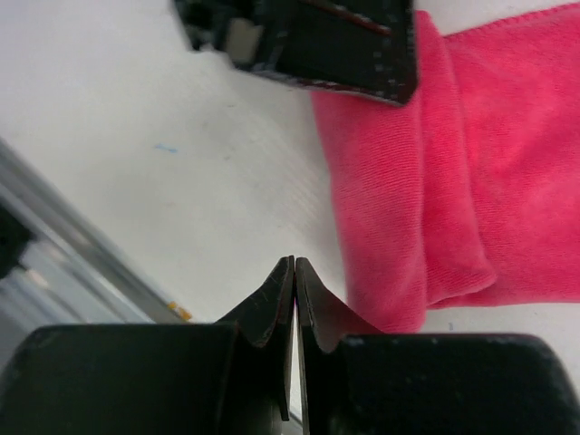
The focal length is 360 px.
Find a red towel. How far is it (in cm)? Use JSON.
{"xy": [456, 185], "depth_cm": 18.0}
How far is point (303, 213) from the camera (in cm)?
22.2
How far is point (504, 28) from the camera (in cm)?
17.3
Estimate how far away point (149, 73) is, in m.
0.217
